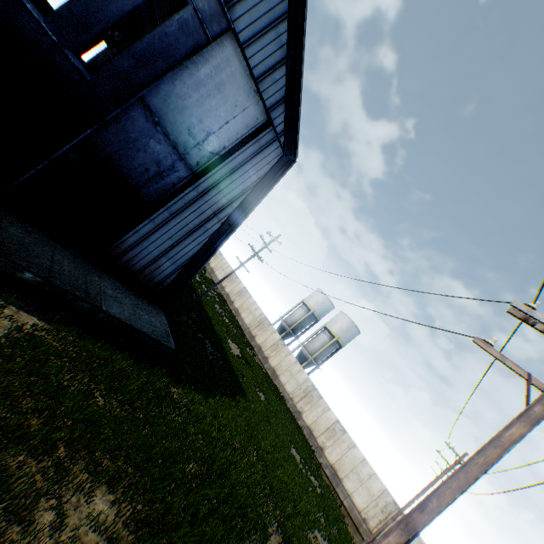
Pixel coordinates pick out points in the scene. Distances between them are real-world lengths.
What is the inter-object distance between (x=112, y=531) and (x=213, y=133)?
1340 cm

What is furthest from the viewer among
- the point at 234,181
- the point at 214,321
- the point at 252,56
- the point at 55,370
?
the point at 214,321

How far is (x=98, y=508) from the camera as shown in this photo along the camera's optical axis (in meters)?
6.20

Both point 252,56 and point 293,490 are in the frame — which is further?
point 293,490

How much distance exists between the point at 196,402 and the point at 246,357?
1494 centimetres

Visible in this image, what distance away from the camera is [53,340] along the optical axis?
7.70m

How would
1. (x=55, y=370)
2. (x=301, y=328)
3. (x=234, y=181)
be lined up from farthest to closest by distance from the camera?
(x=301, y=328)
(x=234, y=181)
(x=55, y=370)

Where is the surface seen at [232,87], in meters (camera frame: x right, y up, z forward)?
(-1.67, 7.79, 11.51)

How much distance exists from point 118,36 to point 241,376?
53315mm

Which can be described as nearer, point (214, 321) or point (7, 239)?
point (7, 239)

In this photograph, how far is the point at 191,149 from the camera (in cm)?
1205

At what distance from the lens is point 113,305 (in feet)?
37.2

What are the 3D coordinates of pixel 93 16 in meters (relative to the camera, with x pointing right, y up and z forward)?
(-5.55, 7.96, 8.48)

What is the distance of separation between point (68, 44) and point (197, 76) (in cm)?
412

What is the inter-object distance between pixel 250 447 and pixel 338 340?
84.2 ft

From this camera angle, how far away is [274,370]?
31672 mm

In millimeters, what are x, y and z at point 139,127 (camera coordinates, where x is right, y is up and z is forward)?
(-5201, 5703, 10703)

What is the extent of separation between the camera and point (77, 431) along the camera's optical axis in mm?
6855

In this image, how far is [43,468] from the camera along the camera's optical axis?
542cm

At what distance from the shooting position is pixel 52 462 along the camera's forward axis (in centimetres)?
570

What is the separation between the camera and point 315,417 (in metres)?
27.1

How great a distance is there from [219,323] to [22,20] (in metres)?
23.1
